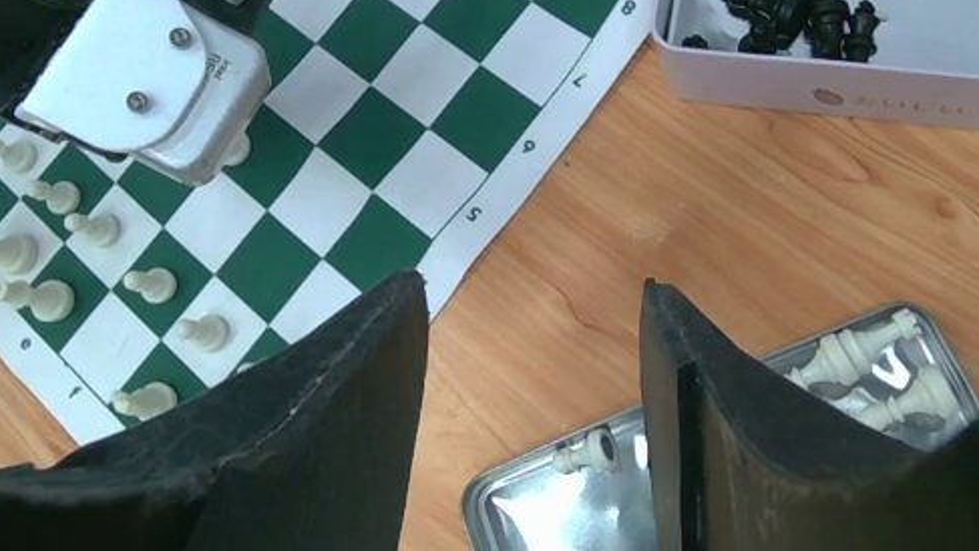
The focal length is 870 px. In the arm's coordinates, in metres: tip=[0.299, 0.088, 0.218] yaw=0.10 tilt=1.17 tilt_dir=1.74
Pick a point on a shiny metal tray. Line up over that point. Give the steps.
Shiny metal tray: at (557, 527)
Spot straight below the gripper: (632, 384)
Offset right in the image ≈ -0.030 m
Offset up in the image ≈ -0.054 m
Image right, in the arm's axes = (cos(yaw), sin(yaw)) = (cos(0.10), sin(0.10)) = (0.995, 0.100)
Image up, in the arm's axes = (-sin(yaw), cos(yaw)) = (-0.100, 0.995)
Move = offset right × image right + offset up × image up = -0.030 × (0.995, 0.100) + (-0.054) × (-0.100, 0.995) = (-0.024, -0.057) m
Target = tip + move = (0.299, 0.088) + (-0.024, -0.057) = (0.275, 0.031) m
Length of the move = √((-0.024)² + (-0.057)²) = 0.062 m
Lined up before moving (within 0.02 m)? 0.062 ≥ 0.02, so no
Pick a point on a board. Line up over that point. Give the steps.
Board: at (457, 17)
Spot straight below the gripper: (632, 384)
Offset right in the image ≈ -0.077 m
Offset up in the image ≈ 0.166 m
Image right, in the arm's axes = (cos(yaw), sin(yaw)) = (cos(0.10), sin(0.10)) = (0.995, 0.100)
Image up, in the arm's axes = (-sin(yaw), cos(yaw)) = (-0.100, 0.995)
Move = offset right × image right + offset up × image up = -0.077 × (0.995, 0.100) + 0.166 × (-0.100, 0.995) = (-0.093, 0.157) m
Target = tip + move = (0.299, 0.088) + (-0.093, 0.157) = (0.206, 0.245) m
Length of the move = √((-0.093)² + 0.157²) = 0.182 m
Lined up before moving (within 0.02 m)? 0.182 ≥ 0.02, so no
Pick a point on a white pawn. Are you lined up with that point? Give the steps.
White pawn: at (149, 282)
Spot straight below the gripper: (632, 384)
Offset right in the image ≈ -0.212 m
Offset up in the image ≈ 0.045 m
Image right, in the arm's axes = (cos(yaw), sin(yaw)) = (cos(0.10), sin(0.10)) = (0.995, 0.100)
Image up, in the arm's axes = (-sin(yaw), cos(yaw)) = (-0.100, 0.995)
Move = offset right × image right + offset up × image up = -0.212 × (0.995, 0.100) + 0.045 × (-0.100, 0.995) = (-0.215, 0.024) m
Target = tip + move = (0.299, 0.088) + (-0.215, 0.024) = (0.084, 0.112) m
Length of the move = √((-0.215)² + 0.024²) = 0.216 m
Lined up (within 0.02 m)? 0.216 ≥ 0.02, so no
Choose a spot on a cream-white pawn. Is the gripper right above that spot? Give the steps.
Cream-white pawn: at (49, 298)
Spot straight below the gripper: (632, 384)
Offset right in the image ≈ -0.266 m
Offset up in the image ≈ 0.041 m
Image right, in the arm's axes = (cos(yaw), sin(yaw)) = (cos(0.10), sin(0.10)) = (0.995, 0.100)
Image up, in the arm's axes = (-sin(yaw), cos(yaw)) = (-0.100, 0.995)
Move = offset right × image right + offset up × image up = -0.266 × (0.995, 0.100) + 0.041 × (-0.100, 0.995) = (-0.269, 0.014) m
Target = tip + move = (0.299, 0.088) + (-0.269, 0.014) = (0.030, 0.102) m
Length of the move = √((-0.269)² + 0.014²) = 0.269 m
Lined up (within 0.02 m)? 0.269 ≥ 0.02, so no
